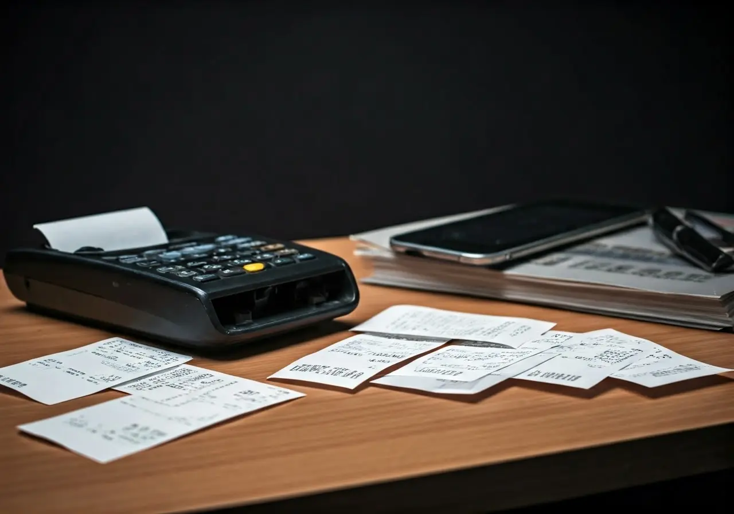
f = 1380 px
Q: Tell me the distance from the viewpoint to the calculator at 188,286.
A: 59.5 centimetres
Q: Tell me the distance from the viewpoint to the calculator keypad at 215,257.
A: 64.5 centimetres
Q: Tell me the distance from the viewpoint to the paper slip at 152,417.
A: 52.7 centimetres
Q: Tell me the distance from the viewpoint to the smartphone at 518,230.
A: 75.5 centimetres
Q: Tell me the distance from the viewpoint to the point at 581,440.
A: 50.7 centimetres
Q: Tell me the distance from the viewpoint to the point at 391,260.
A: 73.7 centimetres
